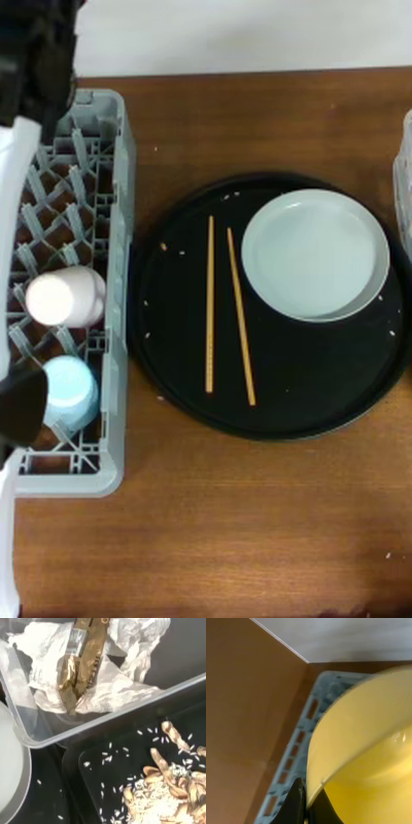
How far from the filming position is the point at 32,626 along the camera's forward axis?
0.390 meters

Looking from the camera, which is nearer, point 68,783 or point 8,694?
point 8,694

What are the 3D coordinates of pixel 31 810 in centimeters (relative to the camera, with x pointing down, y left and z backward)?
(10.8, 8.7, -39.5)

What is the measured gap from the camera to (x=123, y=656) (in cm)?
37.2

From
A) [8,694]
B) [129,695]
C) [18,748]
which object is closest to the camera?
[8,694]

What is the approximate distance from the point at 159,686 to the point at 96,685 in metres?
0.072

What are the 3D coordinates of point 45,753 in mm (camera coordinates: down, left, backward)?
(39, 69, -397)

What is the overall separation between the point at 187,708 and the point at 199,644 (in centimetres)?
7.1

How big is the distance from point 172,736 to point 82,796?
0.398ft

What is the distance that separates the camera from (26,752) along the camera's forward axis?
394 mm

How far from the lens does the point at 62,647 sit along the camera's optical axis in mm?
380

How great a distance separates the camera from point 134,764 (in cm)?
38.3

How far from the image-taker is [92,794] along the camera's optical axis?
38.8 cm

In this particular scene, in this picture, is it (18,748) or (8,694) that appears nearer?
(8,694)

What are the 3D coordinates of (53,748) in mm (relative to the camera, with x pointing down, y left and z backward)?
(33, 60, -394)

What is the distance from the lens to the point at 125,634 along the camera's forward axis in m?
0.373

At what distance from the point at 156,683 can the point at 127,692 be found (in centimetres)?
4.2

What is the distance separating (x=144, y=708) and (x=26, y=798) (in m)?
0.177

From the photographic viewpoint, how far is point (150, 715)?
380 millimetres

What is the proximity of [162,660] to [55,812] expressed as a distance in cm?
21.4

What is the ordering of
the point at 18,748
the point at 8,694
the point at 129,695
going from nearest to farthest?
the point at 8,694
the point at 129,695
the point at 18,748

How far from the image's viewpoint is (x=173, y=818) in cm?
36.6
